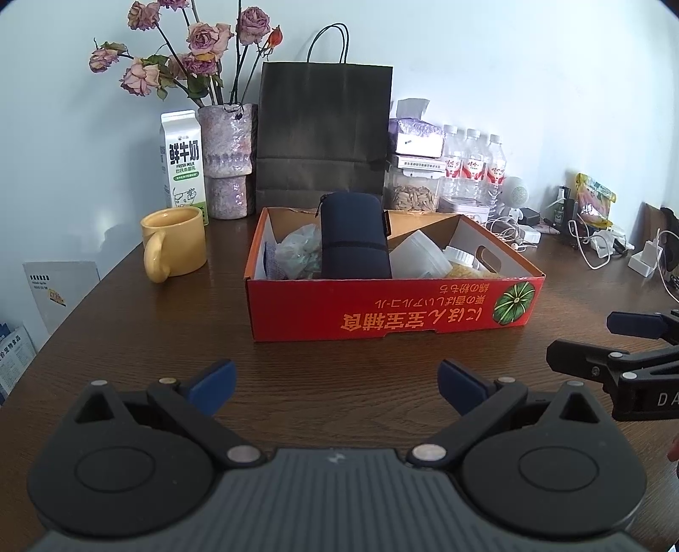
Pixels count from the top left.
Comparing the dark blue pouch near <354, 238> and the black paper bag near <325, 132>, the more distant object is the black paper bag.
From the lens, the yellow mug near <174, 242> is about 0.382m away.
The extra depth of the spot at <172, 98> over the white container near <420, 255> is 0.237m.
In this image, the depth of the red cardboard box near <382, 310> is roughly 0.298m.
Between the spot at <129, 314> and the spot at <197, 150>, the one lying at greater depth is the spot at <197, 150>.
The scene depth at the milk carton near <183, 161> is 0.506m.
The z-distance from the camera to the spot at <268, 343> is 0.304m.
From the viewpoint of this photo, the spot at <262, 353> is 0.291m away.
